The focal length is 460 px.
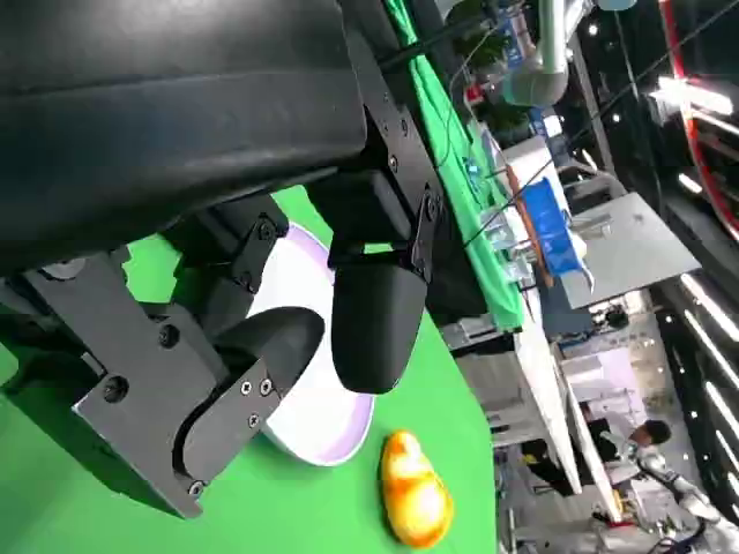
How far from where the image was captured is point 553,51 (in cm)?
134.2

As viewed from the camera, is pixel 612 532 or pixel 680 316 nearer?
pixel 612 532

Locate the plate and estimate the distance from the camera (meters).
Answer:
[329,423], 0.370 meters

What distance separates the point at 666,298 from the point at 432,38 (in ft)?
14.522

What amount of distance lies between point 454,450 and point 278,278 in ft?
1.244

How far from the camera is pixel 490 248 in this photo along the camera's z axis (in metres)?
1.036

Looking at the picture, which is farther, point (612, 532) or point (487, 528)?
point (612, 532)

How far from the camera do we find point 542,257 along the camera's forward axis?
110.8cm

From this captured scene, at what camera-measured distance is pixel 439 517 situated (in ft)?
1.272

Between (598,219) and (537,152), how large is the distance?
559 mm

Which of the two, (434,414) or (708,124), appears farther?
(708,124)

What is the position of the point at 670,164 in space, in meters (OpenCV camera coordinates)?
(3.462, -1.350, 5.291)

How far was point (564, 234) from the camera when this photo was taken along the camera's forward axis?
105.4 cm

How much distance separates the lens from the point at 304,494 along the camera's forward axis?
31.5 centimetres

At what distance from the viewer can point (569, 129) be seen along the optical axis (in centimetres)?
520.9

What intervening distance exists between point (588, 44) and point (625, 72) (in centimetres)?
51.2

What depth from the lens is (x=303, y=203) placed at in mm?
472

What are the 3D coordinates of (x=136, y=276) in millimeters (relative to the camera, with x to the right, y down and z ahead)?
(-134, -1, 254)
